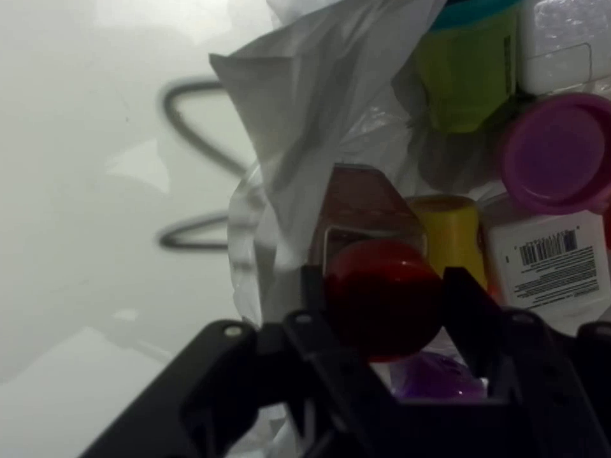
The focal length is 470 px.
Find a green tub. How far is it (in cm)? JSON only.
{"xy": [467, 72], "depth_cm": 19.1}
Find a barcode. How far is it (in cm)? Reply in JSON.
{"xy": [548, 248], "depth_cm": 23.1}
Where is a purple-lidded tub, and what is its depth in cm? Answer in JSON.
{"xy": [566, 152], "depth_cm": 19.4}
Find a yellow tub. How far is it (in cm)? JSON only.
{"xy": [455, 239], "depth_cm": 22.7}
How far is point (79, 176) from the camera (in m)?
0.25
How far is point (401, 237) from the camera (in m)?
0.18
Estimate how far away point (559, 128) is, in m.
0.19
